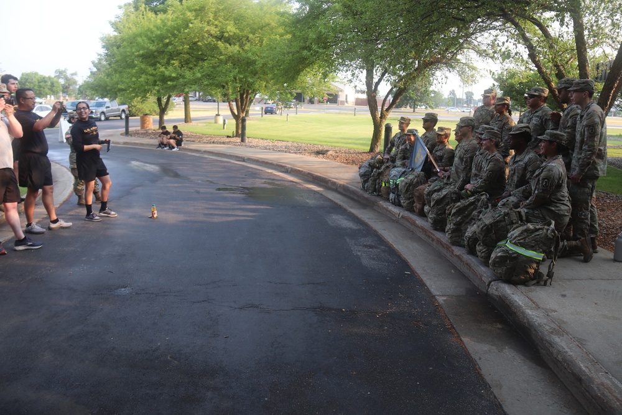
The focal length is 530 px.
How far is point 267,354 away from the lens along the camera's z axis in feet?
14.3

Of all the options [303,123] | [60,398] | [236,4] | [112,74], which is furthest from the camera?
[303,123]

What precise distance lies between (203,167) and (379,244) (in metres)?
10.1

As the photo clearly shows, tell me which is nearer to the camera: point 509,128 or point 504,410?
point 504,410

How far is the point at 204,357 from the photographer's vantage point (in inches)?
168

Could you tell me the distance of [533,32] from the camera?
12.1 meters

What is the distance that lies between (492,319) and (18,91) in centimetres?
699

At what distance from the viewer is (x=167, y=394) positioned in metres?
3.71

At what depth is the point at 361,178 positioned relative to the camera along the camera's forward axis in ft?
39.8

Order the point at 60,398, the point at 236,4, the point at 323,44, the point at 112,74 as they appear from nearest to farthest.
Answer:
the point at 60,398 < the point at 323,44 < the point at 236,4 < the point at 112,74

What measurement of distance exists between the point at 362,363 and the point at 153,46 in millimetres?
24133

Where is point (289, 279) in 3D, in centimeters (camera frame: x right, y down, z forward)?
(-25, 84, 625)

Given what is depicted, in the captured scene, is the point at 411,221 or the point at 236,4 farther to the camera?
the point at 236,4

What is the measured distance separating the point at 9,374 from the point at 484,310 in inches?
168

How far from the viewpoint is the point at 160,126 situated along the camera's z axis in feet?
99.6

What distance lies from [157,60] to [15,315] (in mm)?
23232

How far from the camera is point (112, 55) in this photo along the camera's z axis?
39.0m

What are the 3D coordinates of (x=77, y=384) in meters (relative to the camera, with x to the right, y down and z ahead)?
(-1.67, 1.27, 3.81)

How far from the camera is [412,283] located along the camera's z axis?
20.5 ft

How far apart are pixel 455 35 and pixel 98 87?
26273 millimetres

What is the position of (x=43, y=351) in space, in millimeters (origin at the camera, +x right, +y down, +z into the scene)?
(-2161, 1162, 4301)

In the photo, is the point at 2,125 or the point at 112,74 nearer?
the point at 2,125

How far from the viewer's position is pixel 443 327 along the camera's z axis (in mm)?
5004
